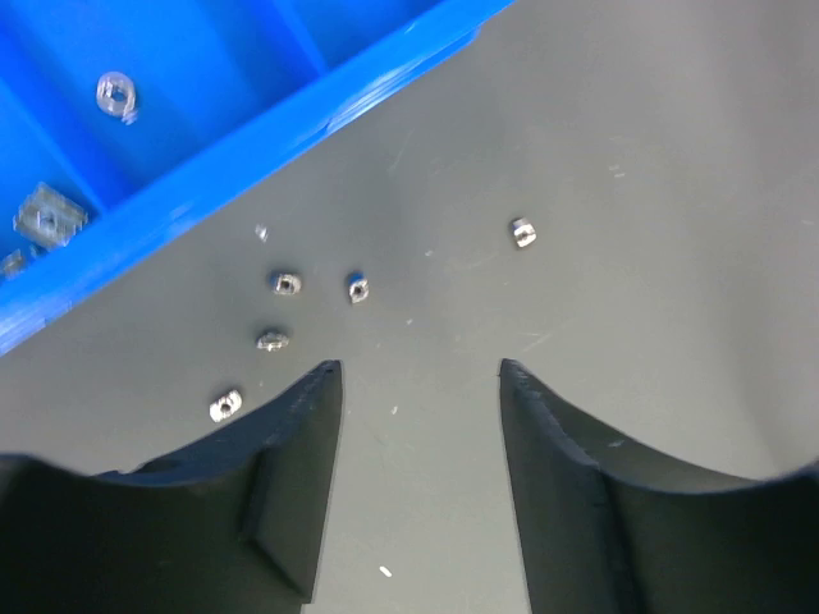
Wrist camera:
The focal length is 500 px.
If the image were rotated by four quarter turns, would the nut at column 225, row 406 sit on the right or left? left
For the nut at column 225, row 406 to stay on its side of the gripper but get farther away, must it move right or left in the camera's view? left
